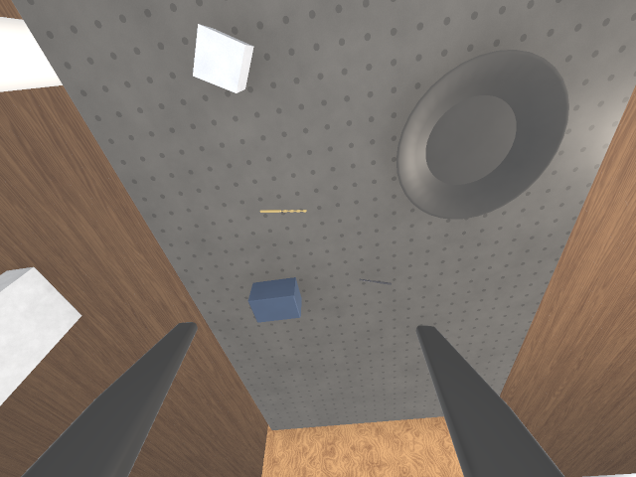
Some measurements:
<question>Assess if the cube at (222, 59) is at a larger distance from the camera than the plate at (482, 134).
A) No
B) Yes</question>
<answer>A) No</answer>
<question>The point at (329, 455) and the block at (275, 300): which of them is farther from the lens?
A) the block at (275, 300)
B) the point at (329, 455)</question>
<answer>B) the point at (329, 455)</answer>
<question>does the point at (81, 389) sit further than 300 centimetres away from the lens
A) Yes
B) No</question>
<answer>B) No</answer>
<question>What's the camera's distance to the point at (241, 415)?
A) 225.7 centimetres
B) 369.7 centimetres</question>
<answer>A) 225.7 centimetres</answer>
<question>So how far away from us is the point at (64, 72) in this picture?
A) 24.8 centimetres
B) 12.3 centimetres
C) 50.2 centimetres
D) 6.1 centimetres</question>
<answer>A) 24.8 centimetres</answer>
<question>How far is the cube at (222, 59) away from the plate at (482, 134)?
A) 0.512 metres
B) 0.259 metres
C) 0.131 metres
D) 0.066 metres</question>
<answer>B) 0.259 metres</answer>
